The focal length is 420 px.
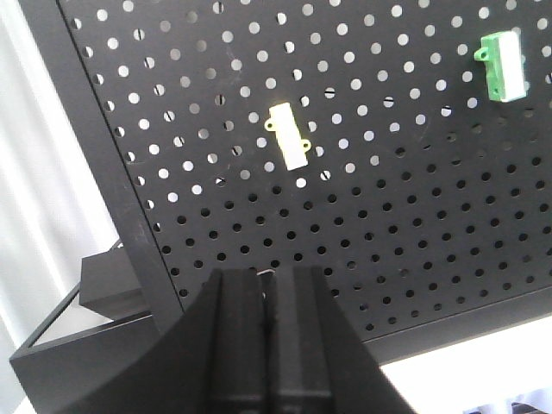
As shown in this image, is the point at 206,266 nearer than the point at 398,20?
No

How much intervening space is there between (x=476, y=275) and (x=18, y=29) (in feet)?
3.30

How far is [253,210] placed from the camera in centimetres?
26.5

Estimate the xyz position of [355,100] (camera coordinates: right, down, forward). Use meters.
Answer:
(0.052, -0.051, 0.250)

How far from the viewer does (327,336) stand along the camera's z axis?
0.268 feet

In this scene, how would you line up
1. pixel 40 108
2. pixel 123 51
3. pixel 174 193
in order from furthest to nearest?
1. pixel 40 108
2. pixel 174 193
3. pixel 123 51

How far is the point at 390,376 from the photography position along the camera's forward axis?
28.9 centimetres

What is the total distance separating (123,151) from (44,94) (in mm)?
829

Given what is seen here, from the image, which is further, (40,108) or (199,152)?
(40,108)

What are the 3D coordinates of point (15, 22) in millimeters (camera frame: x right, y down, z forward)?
(-536, -352, 913)

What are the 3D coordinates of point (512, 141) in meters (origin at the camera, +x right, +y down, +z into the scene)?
(0.148, -0.028, 0.260)

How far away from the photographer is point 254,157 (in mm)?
256

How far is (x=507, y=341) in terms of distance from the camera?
0.942ft

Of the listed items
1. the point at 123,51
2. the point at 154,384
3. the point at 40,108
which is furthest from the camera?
the point at 40,108

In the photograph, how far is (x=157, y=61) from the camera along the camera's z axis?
9.49 inches

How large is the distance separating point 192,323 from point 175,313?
0.677 feet

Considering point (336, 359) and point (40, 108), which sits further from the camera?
point (40, 108)

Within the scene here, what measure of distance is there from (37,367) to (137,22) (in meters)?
0.26

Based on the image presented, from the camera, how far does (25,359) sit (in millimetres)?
318

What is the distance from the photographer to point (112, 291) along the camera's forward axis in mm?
322

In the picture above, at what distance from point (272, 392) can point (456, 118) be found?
0.23 m

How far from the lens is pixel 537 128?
0.847 feet
